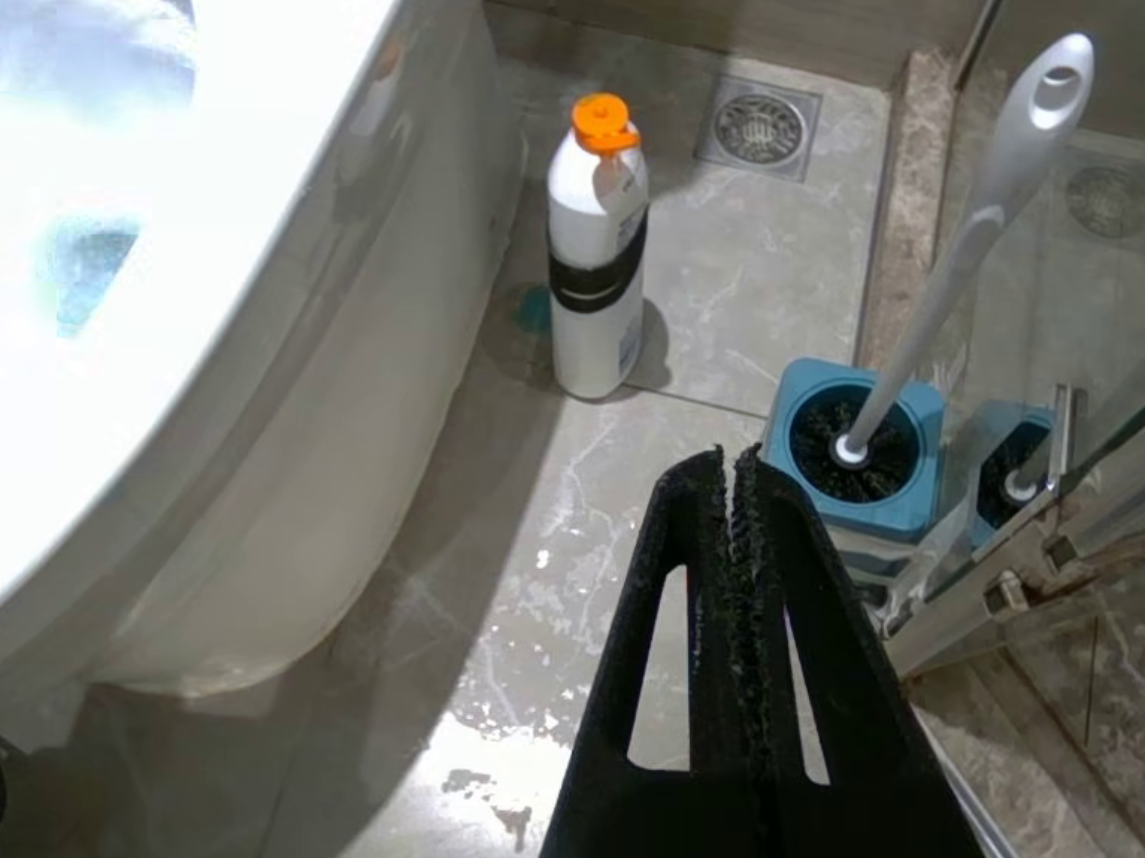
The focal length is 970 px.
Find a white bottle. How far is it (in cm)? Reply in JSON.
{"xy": [600, 176], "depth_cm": 51.4}
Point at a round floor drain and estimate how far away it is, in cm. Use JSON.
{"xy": [759, 124], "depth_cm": 82.5}
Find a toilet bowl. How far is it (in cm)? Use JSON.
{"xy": [88, 229], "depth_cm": 53.0}
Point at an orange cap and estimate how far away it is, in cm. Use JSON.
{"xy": [600, 117], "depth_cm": 49.2}
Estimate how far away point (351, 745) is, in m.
0.634
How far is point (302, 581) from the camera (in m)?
0.580
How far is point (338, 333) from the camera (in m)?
0.503
